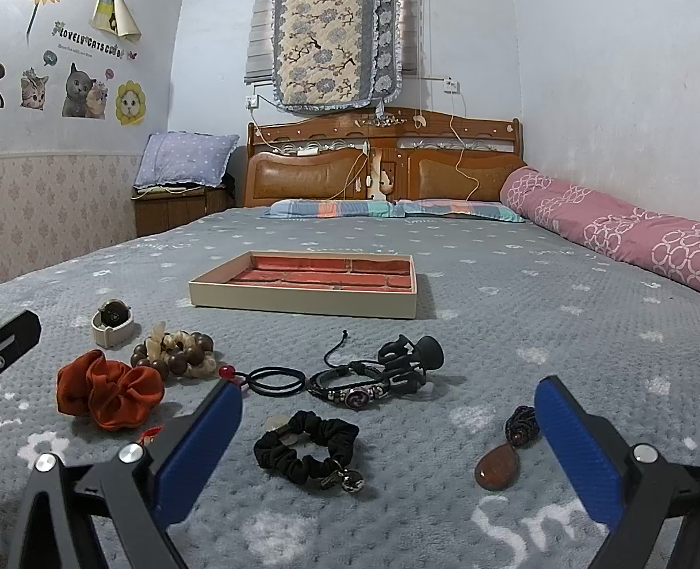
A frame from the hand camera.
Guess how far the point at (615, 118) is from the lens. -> Roughly 0.976 m.
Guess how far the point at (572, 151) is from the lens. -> Roughly 1.366 m.
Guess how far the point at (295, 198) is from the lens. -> Roughly 2.076 m.
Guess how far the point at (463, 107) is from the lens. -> Roughly 2.009 m.
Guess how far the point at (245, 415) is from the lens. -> Roughly 0.255 m.
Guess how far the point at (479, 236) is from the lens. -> Roughly 1.142 m.
